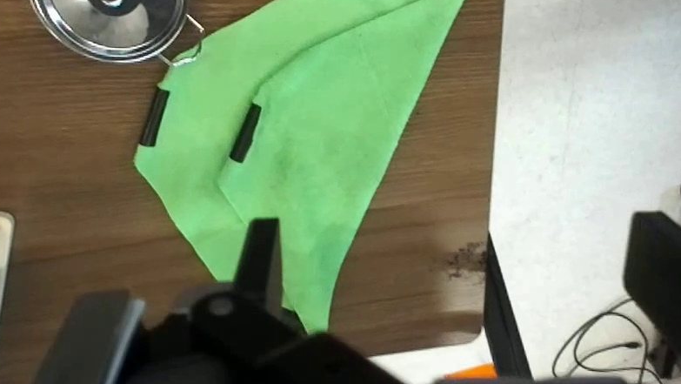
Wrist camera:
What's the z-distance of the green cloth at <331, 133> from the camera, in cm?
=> 50.4 cm.
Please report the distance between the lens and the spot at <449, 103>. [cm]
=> 51.2 cm.
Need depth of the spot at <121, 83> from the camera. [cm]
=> 47.5 cm.
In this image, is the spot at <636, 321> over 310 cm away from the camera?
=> No.
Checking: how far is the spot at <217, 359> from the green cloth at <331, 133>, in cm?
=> 40.4 cm.
